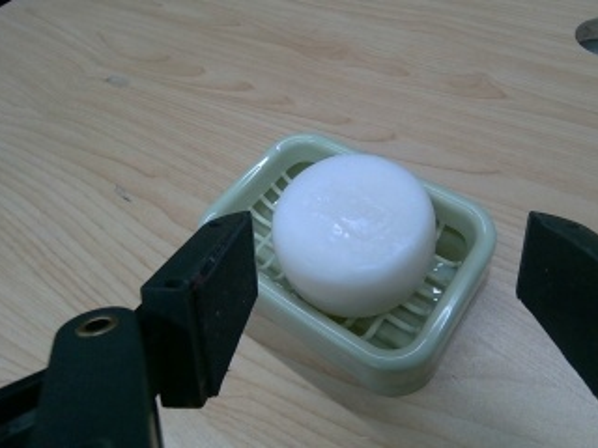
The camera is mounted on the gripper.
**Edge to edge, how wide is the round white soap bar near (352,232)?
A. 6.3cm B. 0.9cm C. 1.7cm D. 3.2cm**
A

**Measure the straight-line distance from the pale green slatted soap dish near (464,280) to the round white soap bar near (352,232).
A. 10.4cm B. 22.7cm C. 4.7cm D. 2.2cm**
C

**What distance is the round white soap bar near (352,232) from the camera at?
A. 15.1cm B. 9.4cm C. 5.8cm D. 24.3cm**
A

